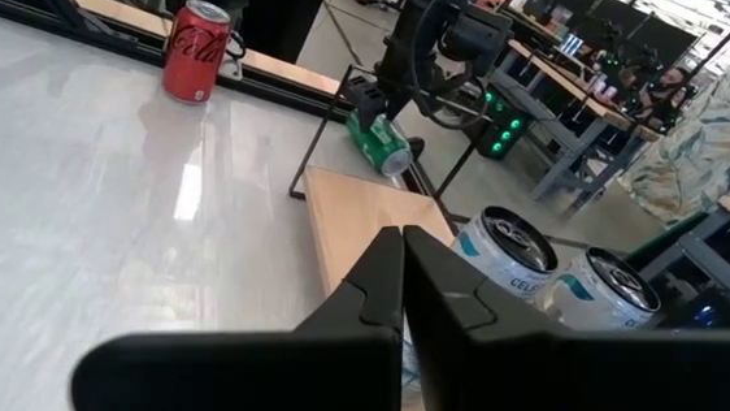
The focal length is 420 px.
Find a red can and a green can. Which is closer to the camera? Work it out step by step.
Red can: at (200, 30), depth ≈ 52.5 cm
Green can: at (379, 142), depth ≈ 65.7 cm
Depths: 52.5 < 65.7
Closer: red can
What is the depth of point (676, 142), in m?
3.939
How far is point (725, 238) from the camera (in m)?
2.364
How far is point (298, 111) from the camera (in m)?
0.720
